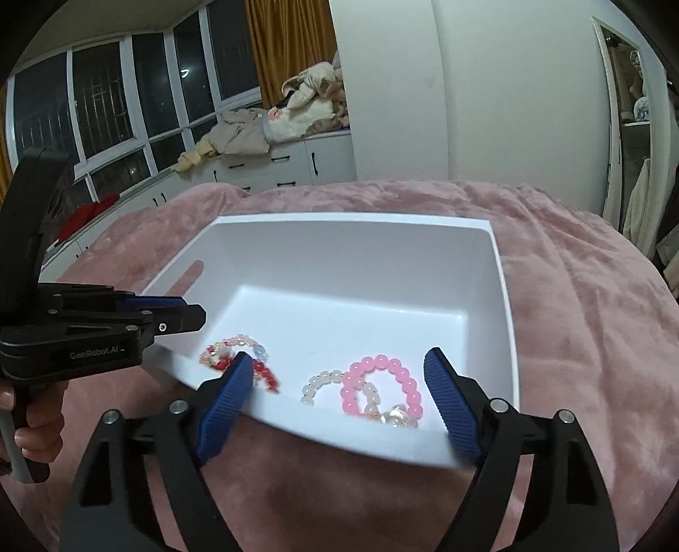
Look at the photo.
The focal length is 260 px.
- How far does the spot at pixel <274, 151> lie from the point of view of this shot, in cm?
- 139.8 centimetres
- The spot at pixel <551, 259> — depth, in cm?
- 25.1 centimetres
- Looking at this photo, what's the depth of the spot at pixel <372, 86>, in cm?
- 77.5 centimetres
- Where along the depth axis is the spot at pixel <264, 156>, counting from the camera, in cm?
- 143.3 centimetres
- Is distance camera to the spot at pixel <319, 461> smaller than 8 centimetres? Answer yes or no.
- no
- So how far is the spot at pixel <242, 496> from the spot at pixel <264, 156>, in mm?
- 1649 millimetres
